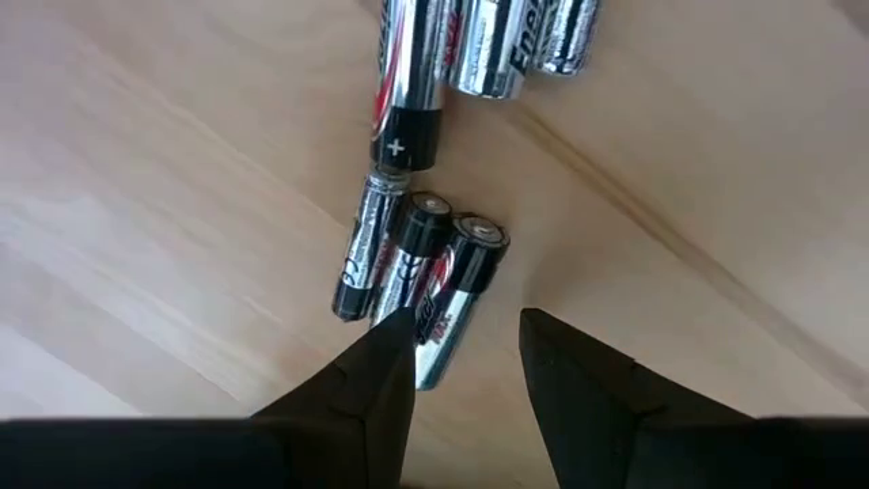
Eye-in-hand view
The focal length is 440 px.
Up/down to aim the gripper at the battery located at (452, 291) (camera frame): up
camera depth of the battery located at (452, 291): 10 cm
